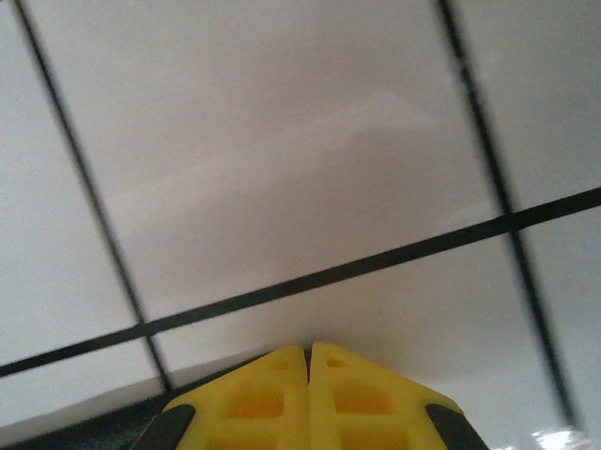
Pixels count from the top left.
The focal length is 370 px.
- Depth to the point at (34, 263), please. (in mm)
= 109
- Find the real distance, not the image one, between the point at (267, 235) and the point at (169, 196). (in mm)
= 28
- Let me know the depth of the point at (554, 143). (in mm)
= 79
- Depth estimate for the point at (169, 196), please. (in mm)
= 98
- What's the z-distance of the point at (307, 313) from the camera, in mm?
= 96
- How far away from the viewer does the point at (300, 14) sit, in mm?
= 85
- Estimate depth: the point at (177, 45). (in mm)
= 92
